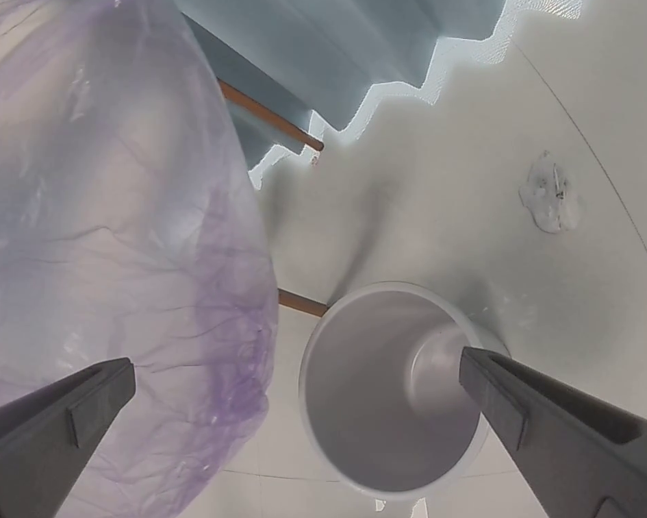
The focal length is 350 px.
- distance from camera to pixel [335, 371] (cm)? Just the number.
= 47.4
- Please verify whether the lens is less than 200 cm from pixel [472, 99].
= yes
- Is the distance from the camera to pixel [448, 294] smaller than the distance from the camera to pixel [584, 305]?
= no
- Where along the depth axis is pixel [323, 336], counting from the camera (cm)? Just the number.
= 44.8
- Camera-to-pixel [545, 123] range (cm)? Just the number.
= 53.4
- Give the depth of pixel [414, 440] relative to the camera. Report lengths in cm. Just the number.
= 53.9
